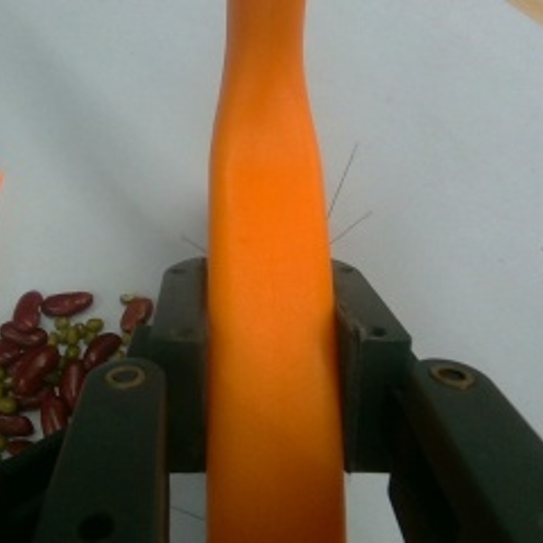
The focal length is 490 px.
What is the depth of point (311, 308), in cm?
8.6
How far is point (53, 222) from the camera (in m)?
0.17
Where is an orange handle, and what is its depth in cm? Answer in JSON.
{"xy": [277, 487], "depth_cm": 7.6}
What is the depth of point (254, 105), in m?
0.10
